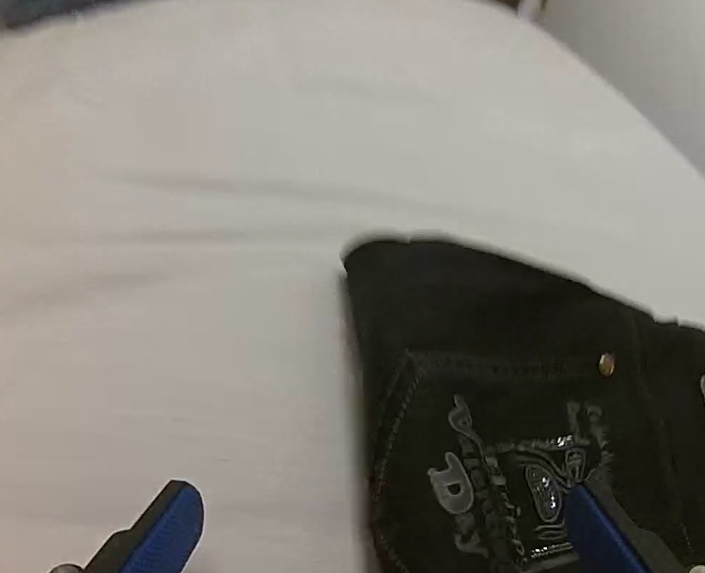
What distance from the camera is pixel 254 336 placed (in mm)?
203

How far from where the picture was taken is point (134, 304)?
199 millimetres

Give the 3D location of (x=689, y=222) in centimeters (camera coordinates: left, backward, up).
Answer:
(-44.3, -46.1, 10.4)

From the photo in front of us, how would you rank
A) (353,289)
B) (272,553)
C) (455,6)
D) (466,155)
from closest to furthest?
(272,553) → (353,289) → (466,155) → (455,6)

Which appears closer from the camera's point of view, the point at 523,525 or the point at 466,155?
the point at 523,525

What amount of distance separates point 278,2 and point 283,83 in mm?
371

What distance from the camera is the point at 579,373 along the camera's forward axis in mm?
212

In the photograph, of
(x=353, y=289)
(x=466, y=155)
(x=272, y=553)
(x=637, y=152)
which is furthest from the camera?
(x=637, y=152)

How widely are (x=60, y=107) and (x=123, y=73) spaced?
0.261 ft

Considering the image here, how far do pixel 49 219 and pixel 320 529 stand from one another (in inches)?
9.11

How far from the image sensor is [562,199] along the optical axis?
37.9cm

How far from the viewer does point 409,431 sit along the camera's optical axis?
172mm

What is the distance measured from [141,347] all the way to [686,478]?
301 mm

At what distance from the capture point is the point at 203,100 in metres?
0.341

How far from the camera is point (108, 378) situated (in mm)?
170

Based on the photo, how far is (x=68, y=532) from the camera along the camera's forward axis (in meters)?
0.123

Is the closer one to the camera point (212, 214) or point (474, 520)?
point (474, 520)

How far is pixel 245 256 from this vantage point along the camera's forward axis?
0.236 metres

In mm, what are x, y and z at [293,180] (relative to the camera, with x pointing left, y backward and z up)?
(40, -290, 72)

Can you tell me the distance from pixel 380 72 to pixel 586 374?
397mm

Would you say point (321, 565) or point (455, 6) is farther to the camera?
point (455, 6)

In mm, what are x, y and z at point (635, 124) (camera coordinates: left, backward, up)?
(-523, -679, 331)

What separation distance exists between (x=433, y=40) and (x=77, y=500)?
739mm
